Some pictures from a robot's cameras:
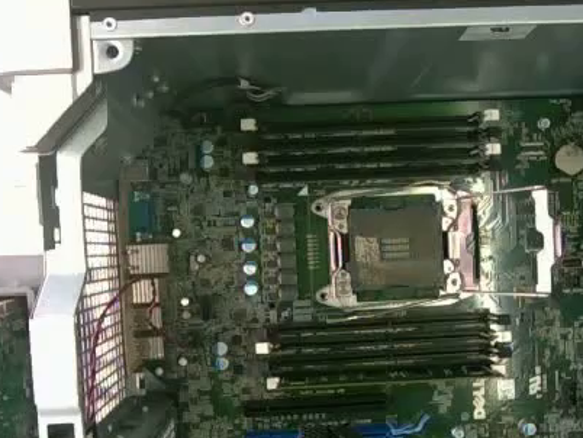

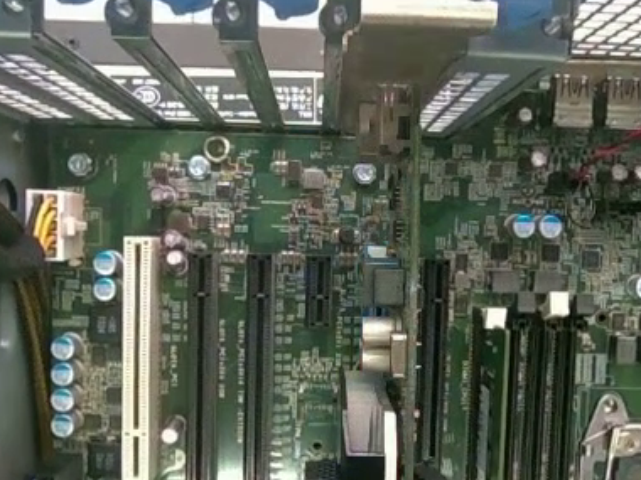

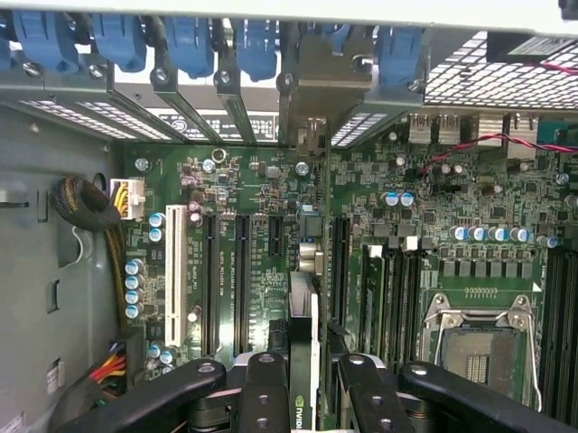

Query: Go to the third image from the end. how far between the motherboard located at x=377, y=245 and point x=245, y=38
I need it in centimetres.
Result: 17.4
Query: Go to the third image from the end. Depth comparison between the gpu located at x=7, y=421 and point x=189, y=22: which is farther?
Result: gpu located at x=7, y=421
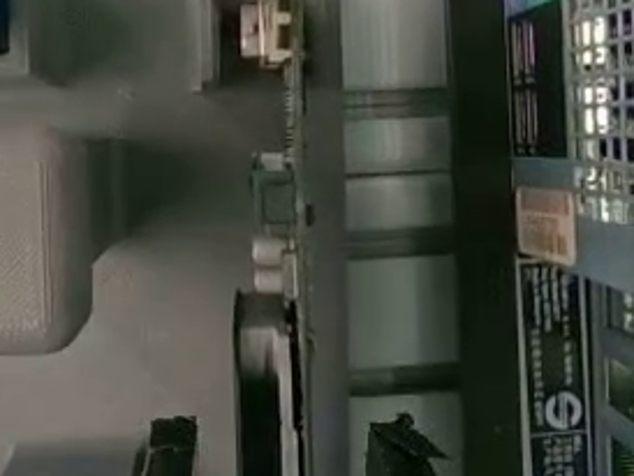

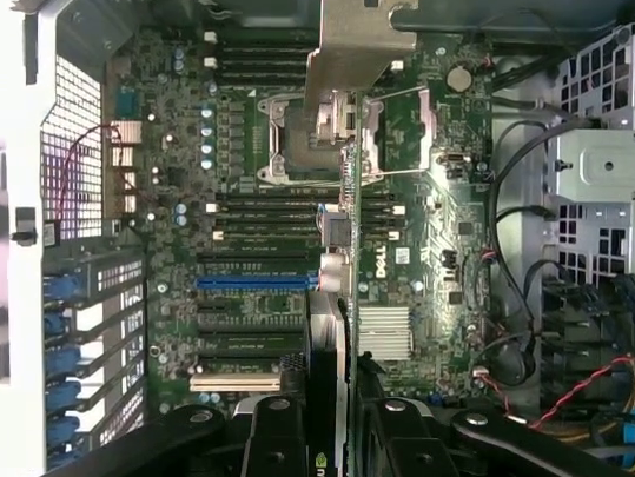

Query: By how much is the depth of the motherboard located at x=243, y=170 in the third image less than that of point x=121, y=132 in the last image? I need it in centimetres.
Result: 11.7
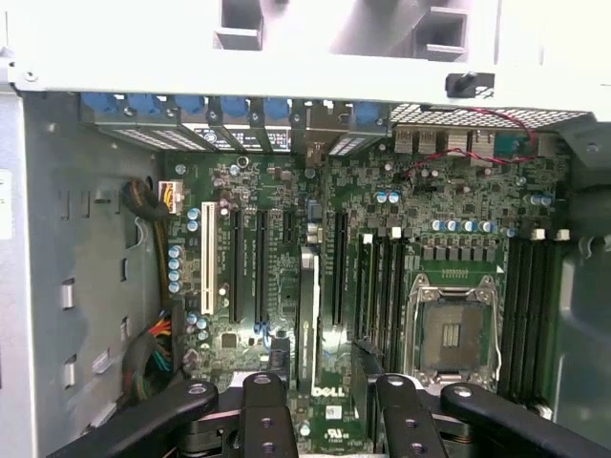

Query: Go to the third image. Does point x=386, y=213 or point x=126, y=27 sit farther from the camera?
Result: point x=386, y=213
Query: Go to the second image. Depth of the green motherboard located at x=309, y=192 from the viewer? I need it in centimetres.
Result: 23.8
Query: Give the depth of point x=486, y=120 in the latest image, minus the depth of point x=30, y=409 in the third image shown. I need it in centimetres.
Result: 9.1
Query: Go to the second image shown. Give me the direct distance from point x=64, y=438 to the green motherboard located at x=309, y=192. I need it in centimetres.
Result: 12.3
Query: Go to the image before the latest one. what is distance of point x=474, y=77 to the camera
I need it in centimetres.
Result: 38.2
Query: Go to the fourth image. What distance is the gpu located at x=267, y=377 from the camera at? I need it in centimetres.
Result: 18.2
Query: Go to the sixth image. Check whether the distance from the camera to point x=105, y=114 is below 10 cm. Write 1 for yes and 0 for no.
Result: 0
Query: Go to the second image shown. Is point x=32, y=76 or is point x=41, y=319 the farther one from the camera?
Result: point x=41, y=319
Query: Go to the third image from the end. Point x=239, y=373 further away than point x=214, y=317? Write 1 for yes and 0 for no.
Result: 0
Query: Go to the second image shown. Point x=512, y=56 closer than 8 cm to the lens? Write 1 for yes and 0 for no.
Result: 0
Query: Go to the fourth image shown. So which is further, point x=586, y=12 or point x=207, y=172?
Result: point x=207, y=172
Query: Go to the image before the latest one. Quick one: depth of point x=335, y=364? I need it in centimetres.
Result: 13.2
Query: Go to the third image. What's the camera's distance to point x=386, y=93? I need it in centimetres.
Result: 11.5
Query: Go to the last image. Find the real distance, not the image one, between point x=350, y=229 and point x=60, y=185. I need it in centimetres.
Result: 19.8
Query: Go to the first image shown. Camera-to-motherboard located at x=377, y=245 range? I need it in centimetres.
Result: 35.7
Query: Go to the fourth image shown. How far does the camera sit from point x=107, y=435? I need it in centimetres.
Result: 25.6
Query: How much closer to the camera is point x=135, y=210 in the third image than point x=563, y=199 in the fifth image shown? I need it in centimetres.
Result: 11.2
